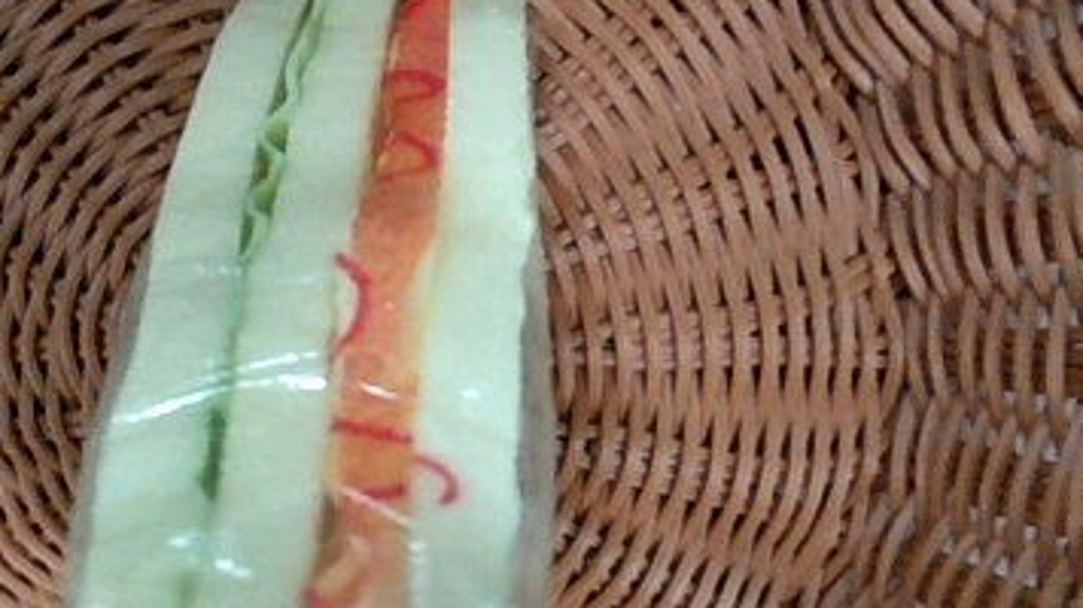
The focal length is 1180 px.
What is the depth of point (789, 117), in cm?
19.8
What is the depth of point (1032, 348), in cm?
18.0
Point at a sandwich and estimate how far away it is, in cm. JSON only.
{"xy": [320, 463], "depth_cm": 13.2}
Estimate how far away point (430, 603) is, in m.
0.128
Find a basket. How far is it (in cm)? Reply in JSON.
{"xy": [883, 156], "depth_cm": 19.6}
